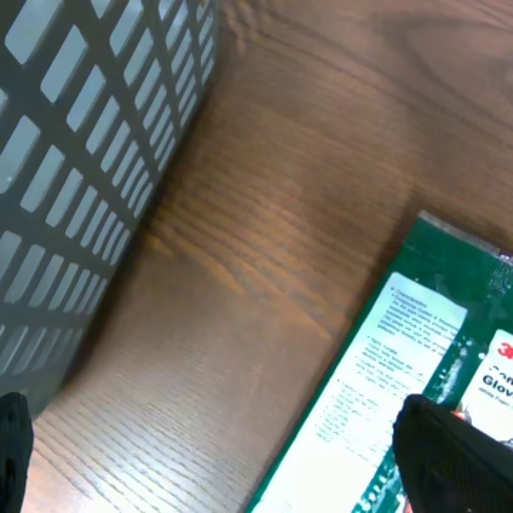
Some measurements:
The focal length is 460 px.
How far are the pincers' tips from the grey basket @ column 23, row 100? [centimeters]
12.1 cm.
